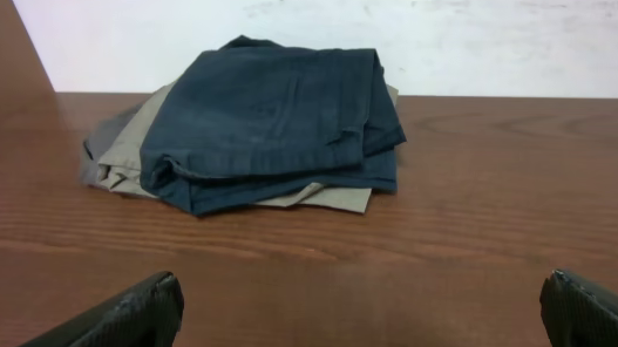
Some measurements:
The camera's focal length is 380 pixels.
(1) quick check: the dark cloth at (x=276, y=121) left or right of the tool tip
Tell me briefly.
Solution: Should be left.
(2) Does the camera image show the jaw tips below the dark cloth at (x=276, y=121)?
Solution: Yes.
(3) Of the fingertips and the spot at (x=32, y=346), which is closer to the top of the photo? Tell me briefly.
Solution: The fingertips are nearer the top of the photo than the spot at (x=32, y=346).
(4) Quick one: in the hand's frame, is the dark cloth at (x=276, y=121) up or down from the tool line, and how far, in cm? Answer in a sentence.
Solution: The gripper's vertical error to the dark cloth at (x=276, y=121), expressed in its own frame, is 7.7 cm down.
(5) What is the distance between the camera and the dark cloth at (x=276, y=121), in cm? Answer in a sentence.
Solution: The dark cloth at (x=276, y=121) sits about 41.4 cm away.
